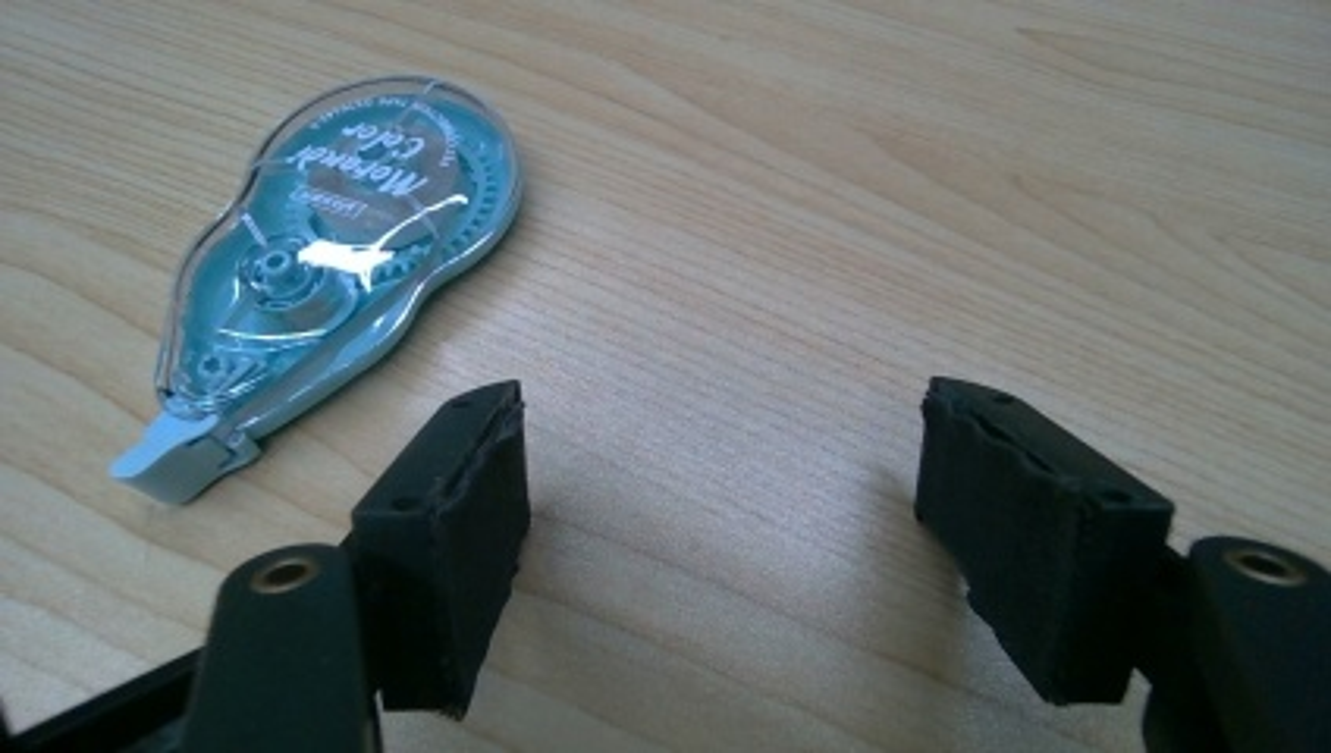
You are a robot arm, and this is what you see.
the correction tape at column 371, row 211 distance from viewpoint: 12.4 cm
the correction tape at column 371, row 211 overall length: 8.2 cm
